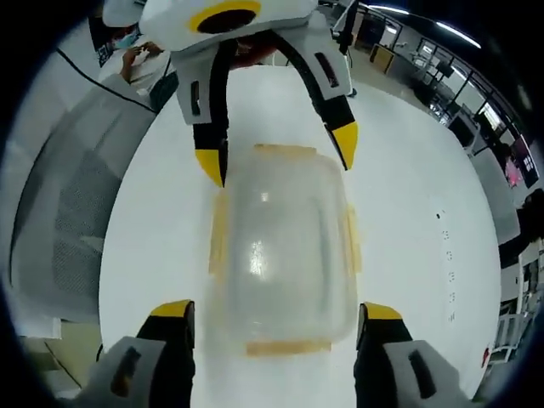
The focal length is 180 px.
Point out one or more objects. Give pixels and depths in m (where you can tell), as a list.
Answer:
- container (284,246): 0.205 m
- chair (76,212)
- person (136,50)

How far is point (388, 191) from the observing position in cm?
25.0

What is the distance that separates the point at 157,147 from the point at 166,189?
10.2 centimetres

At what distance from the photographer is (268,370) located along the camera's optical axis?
14.7cm

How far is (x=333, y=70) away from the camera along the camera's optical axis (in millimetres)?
80

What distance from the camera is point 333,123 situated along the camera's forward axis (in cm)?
11.1

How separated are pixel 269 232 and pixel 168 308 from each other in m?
0.144

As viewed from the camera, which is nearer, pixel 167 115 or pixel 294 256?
pixel 294 256

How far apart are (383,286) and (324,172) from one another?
0.183 m

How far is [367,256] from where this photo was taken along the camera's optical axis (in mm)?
207

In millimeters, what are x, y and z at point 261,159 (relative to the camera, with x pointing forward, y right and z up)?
(250, -18, 84)

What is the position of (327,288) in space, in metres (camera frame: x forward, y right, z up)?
(0.189, 0.063, -0.083)

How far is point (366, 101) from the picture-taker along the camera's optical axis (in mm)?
369

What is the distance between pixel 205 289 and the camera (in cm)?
17.8

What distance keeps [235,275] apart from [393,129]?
0.466 meters

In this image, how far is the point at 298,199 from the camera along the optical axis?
229 mm

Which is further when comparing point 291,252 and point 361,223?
point 361,223

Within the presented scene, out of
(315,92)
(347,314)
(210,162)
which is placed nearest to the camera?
(315,92)
